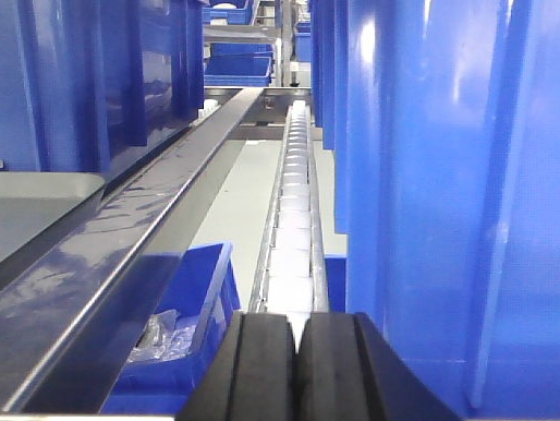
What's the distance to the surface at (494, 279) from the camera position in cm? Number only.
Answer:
16.9
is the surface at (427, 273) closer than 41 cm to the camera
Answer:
Yes
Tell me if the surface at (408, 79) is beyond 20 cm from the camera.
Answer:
No
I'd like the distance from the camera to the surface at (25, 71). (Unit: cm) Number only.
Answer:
35.7
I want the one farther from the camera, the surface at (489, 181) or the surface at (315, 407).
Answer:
surface at (489, 181)
